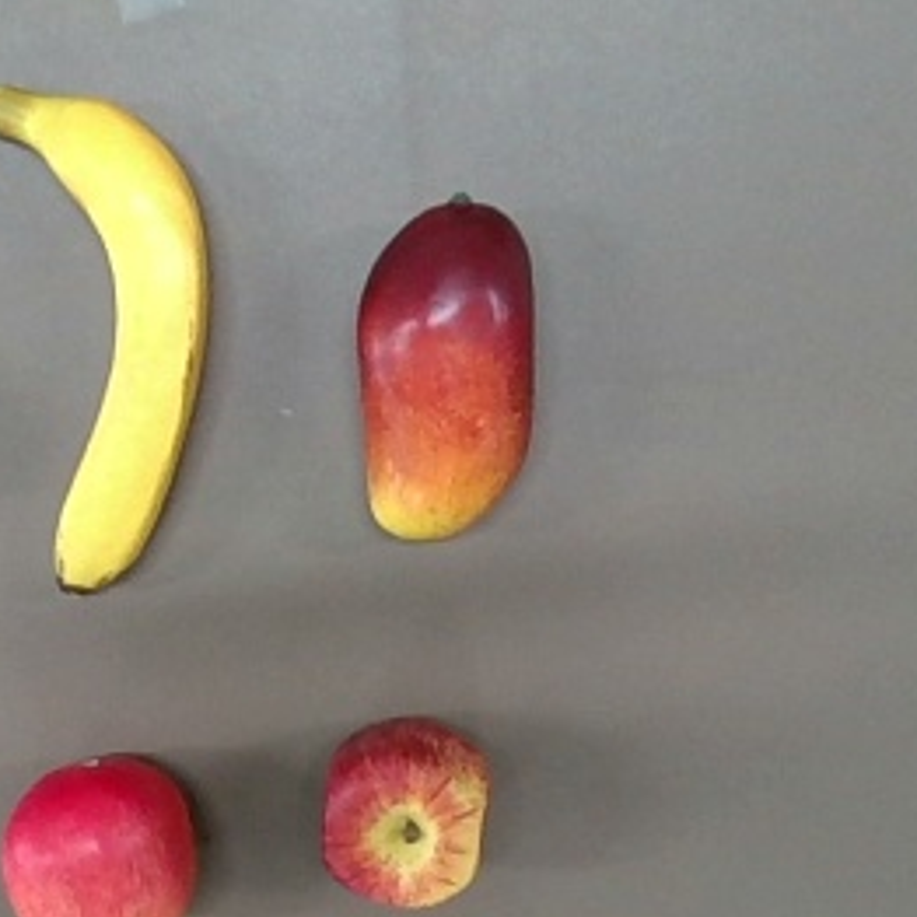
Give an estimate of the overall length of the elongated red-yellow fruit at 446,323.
118 mm
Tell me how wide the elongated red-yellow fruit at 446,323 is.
60 mm
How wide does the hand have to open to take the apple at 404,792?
58 mm
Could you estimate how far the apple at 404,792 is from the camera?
507 mm
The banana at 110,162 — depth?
485 mm
